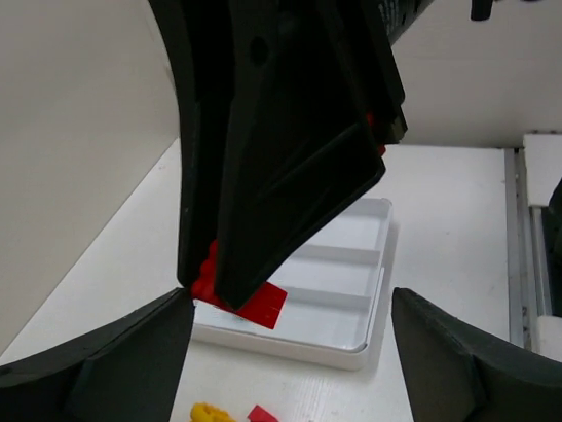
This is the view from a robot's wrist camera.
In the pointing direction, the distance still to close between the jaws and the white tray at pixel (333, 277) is 26 centimetres.
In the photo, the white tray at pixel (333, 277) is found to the right of the gripper.
